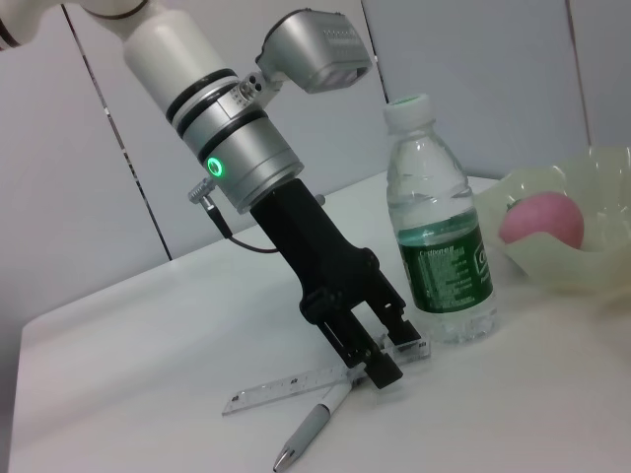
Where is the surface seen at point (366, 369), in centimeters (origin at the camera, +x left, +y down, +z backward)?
(-2.9, 8.5, -38.7)

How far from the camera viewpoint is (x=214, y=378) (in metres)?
0.494

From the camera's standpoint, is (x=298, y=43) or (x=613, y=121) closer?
(x=298, y=43)

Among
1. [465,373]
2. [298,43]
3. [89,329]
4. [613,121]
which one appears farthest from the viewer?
[89,329]

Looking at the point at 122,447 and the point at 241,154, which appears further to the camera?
the point at 122,447

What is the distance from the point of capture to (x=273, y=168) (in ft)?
1.237

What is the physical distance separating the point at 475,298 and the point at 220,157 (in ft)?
0.659

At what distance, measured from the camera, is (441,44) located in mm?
768

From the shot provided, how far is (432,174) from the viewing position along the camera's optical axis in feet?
1.318

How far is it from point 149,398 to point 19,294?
0.389 m

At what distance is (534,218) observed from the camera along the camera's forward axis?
480 millimetres

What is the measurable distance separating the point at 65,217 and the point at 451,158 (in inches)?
22.60

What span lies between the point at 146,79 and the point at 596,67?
41.6cm

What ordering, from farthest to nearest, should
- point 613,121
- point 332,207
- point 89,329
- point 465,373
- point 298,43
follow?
point 332,207, point 89,329, point 613,121, point 465,373, point 298,43

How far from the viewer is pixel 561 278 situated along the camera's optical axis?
0.447m

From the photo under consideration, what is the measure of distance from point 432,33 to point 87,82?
0.448 meters

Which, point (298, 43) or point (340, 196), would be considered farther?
point (340, 196)

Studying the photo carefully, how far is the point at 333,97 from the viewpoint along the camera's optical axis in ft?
2.985

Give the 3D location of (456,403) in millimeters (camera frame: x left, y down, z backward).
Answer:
(-84, 103, -375)

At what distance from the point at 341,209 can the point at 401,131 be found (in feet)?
1.471

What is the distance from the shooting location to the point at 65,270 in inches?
31.70

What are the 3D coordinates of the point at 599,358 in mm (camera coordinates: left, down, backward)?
(-173, 75, -376)

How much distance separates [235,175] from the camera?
378 millimetres
